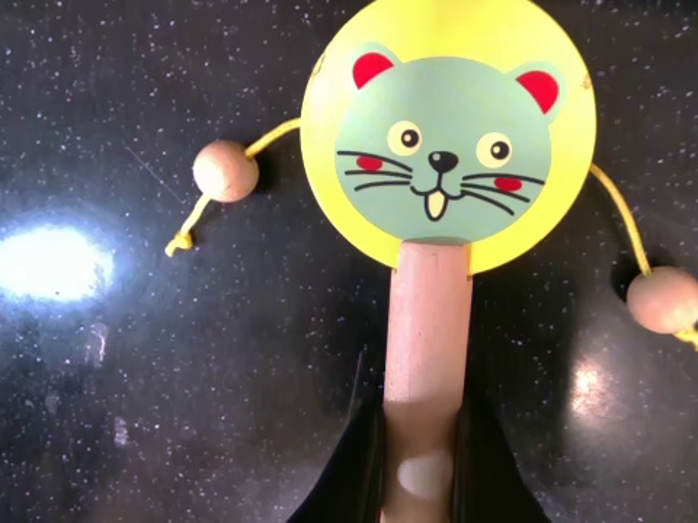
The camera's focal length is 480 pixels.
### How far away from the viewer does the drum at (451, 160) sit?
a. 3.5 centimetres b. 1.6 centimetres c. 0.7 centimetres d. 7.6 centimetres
d.

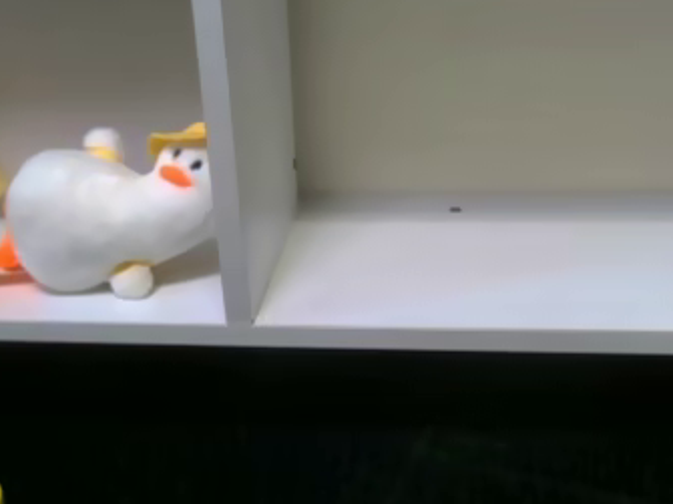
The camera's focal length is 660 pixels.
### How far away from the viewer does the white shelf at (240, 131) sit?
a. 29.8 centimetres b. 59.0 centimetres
a.

